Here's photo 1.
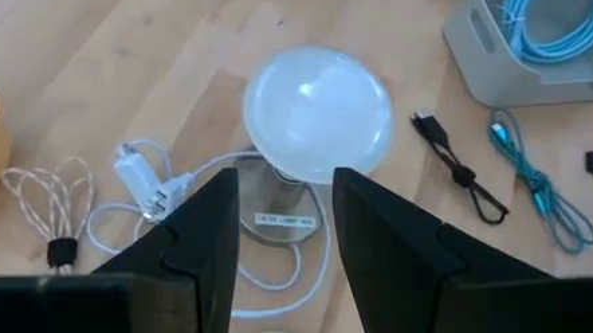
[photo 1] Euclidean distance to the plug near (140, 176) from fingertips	0.26 metres
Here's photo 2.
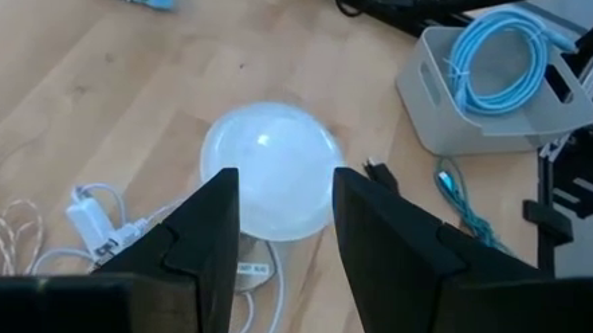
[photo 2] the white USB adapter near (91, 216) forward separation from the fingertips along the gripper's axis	0.20 metres
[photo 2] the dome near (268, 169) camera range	0.28 metres
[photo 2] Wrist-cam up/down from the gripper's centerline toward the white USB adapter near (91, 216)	down
